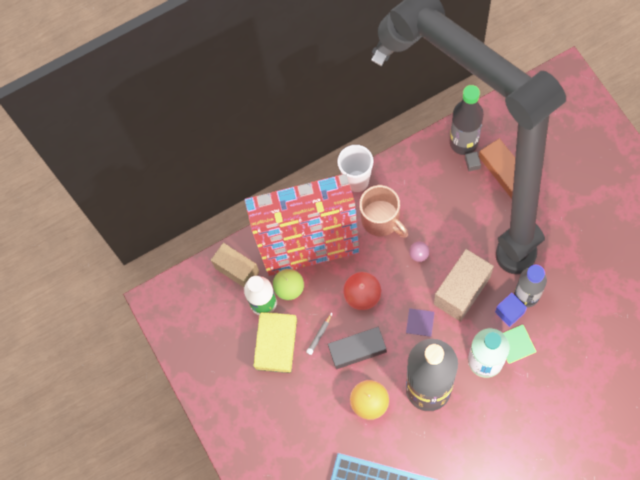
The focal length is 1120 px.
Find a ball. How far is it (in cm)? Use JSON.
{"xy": [419, 251], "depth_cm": 220.4}
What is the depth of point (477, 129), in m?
2.199
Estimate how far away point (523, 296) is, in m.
2.137
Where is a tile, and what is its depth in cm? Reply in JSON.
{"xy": [420, 322], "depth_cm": 219.6}
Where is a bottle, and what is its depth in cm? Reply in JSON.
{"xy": [260, 295], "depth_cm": 212.2}
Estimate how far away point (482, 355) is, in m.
2.040
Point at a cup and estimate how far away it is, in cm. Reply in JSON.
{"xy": [356, 166], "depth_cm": 228.6}
